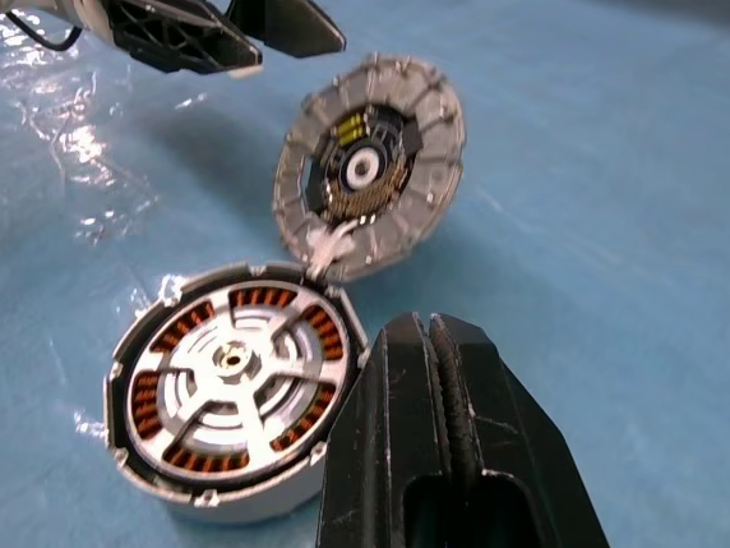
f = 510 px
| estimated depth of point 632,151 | 0.261 meters |
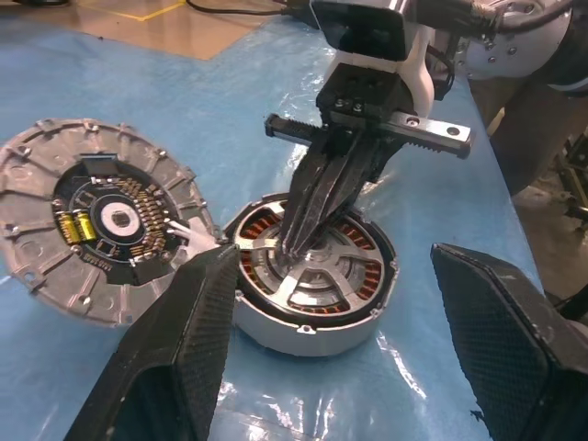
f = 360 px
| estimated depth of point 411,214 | 0.274 meters |
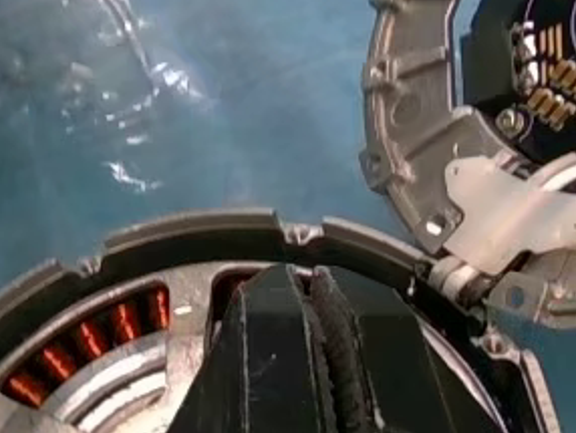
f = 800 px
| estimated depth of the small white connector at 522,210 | 0.109 meters |
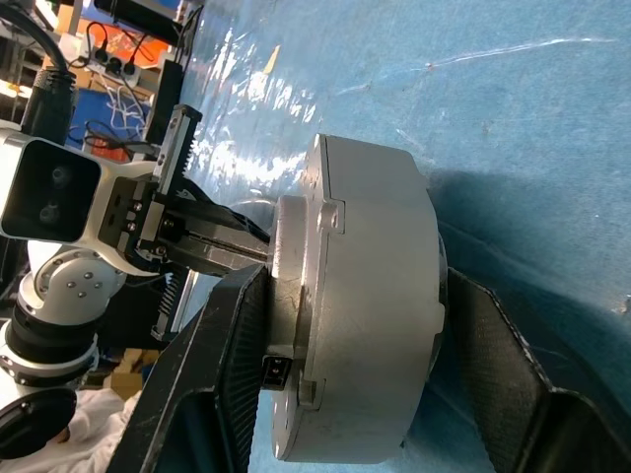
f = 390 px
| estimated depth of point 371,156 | 0.105 meters |
